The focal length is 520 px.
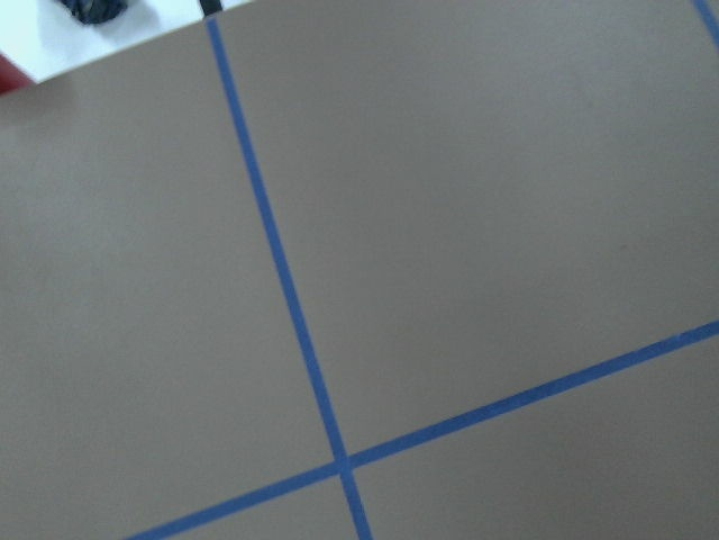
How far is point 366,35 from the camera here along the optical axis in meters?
0.461

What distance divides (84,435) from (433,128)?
37.5 centimetres

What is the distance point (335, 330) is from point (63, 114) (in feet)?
1.035

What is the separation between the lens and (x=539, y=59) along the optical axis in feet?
1.458

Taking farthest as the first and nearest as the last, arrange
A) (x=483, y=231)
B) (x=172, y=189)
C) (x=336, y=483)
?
(x=172, y=189)
(x=483, y=231)
(x=336, y=483)

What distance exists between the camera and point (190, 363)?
41.6cm

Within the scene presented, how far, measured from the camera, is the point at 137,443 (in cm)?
40.7

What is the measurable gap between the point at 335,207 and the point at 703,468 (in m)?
0.336

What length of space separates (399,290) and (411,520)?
170 millimetres

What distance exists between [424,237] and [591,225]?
0.433ft

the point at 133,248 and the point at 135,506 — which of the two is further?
the point at 133,248

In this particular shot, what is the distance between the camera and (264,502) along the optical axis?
0.392 m

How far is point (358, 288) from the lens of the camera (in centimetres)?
41.8

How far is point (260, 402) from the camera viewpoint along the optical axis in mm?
406

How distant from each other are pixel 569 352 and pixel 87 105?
0.461 m

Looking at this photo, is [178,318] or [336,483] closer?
[336,483]

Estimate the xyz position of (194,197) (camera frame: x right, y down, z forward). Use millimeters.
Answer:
(-140, -64, 444)

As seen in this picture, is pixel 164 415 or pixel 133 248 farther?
pixel 133 248

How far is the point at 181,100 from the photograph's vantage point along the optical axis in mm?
462

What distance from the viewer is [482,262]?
41.5 centimetres

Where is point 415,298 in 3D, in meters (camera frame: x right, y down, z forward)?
(0.044, 0.020, 0.413)

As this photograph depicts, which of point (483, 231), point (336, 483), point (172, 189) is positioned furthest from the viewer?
point (172, 189)

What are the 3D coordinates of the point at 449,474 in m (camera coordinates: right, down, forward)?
(0.066, 0.148, 0.386)
